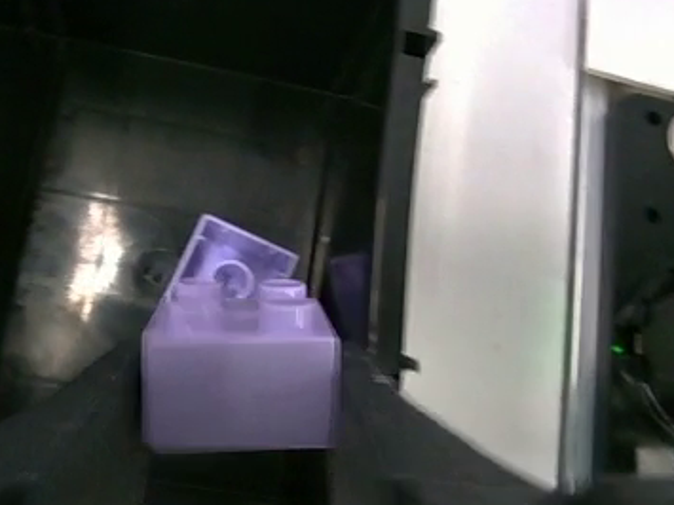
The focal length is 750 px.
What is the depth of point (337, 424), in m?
0.11
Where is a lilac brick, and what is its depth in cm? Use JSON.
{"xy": [240, 365], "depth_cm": 12.6}
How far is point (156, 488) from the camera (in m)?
0.21
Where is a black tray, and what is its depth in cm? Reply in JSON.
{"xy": [395, 185], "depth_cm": 17.9}
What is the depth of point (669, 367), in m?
0.24
